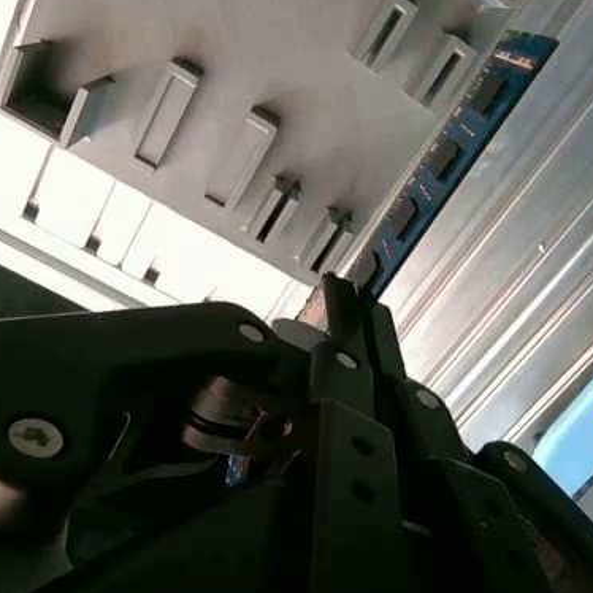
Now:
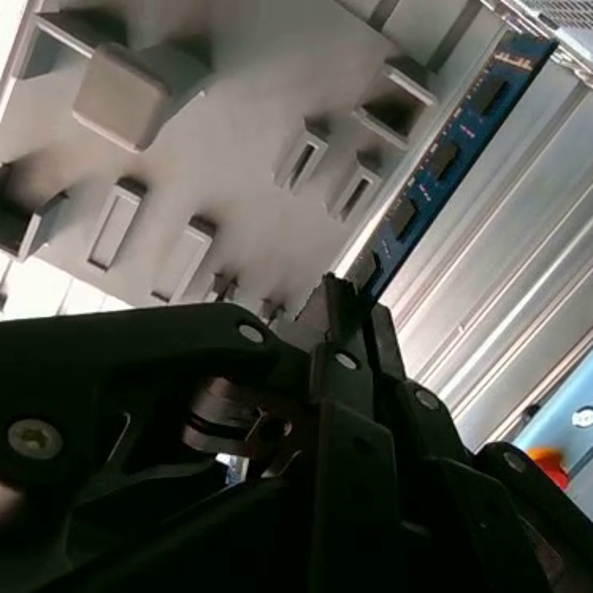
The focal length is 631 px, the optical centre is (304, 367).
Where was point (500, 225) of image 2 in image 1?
out of view
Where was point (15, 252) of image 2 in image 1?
[55, 136]
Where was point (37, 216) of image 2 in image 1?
[83, 91]
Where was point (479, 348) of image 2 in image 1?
[562, 267]
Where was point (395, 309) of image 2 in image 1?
[473, 221]
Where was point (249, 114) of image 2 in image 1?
out of view
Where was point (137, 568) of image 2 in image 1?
on the gripper
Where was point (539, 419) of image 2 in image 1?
out of view
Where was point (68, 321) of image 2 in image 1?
on the gripper
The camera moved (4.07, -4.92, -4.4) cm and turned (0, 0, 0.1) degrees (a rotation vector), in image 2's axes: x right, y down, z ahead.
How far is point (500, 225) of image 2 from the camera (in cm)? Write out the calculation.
Match in image 1: out of view, so can't triangulate
Estimated depth ≈ 39.3 cm
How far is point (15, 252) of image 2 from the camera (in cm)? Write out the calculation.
Match in image 1: (55, 136)
Lens distortion: small
Without the rotation = (55, 136) rotated by (0, 0, -0.1) degrees = (55, 136)
Parallax in y = 136 - 252 = -116 px
Pixels from centre = 136 - 367 = -231 px
Depth = (focal length × move down - pixels from centre × move ahead) / parallax = (631 × (-4.92) - (-231) × (-4.4)) / (-116) = (-3104.52 - 1016.4) / (-116) = -4120.92 / (-116) = 35.5 cm
